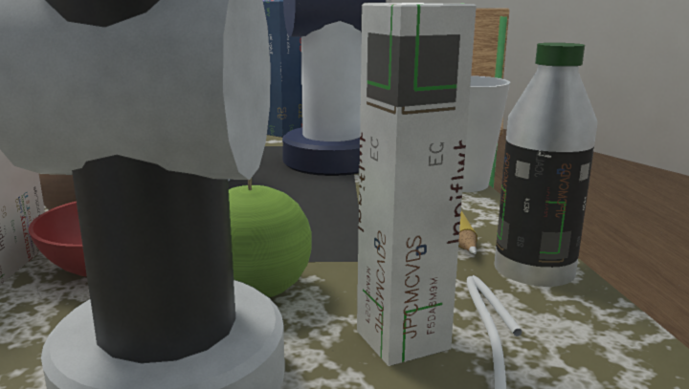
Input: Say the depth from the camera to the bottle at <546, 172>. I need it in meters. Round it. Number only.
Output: 0.40
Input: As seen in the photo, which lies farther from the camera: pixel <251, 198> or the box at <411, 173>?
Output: pixel <251, 198>
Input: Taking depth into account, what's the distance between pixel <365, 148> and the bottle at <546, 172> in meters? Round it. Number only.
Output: 0.15
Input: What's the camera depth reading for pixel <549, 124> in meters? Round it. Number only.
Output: 0.39
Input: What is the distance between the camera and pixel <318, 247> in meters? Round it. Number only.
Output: 0.49
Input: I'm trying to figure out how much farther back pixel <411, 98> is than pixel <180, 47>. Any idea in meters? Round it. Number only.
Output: 0.07
